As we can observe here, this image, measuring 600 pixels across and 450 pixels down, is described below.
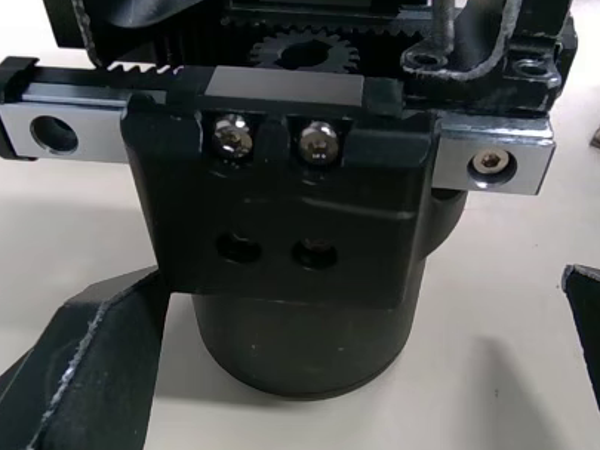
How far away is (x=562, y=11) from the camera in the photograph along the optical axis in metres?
0.07

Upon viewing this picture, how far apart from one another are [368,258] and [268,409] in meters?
0.05

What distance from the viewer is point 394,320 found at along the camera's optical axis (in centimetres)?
9.8

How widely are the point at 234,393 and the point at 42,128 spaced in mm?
62

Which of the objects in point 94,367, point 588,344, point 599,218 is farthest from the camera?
point 599,218

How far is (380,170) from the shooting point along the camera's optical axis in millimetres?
68

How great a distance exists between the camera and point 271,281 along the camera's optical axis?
0.257 feet

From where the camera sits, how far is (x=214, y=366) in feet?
0.40

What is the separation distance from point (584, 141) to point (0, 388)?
0.18 metres

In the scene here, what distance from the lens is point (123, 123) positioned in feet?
0.23

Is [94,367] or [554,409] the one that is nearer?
[94,367]

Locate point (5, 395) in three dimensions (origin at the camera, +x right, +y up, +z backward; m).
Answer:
(-0.032, -0.019, -0.064)

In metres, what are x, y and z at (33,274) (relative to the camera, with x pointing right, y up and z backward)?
(-0.063, -0.012, -0.141)

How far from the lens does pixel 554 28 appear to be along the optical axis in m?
0.07

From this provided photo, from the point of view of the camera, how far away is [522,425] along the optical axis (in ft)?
0.37

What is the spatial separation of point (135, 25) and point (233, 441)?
75 millimetres

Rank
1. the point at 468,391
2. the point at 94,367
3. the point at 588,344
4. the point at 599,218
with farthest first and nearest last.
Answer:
1. the point at 599,218
2. the point at 468,391
3. the point at 588,344
4. the point at 94,367

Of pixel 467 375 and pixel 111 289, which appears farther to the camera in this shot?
pixel 467 375

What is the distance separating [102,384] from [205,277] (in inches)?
0.73

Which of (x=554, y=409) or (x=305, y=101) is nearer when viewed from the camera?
(x=305, y=101)

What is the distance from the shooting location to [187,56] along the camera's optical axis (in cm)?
9.8

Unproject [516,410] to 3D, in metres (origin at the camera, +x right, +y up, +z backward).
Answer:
(0.043, -0.037, -0.114)
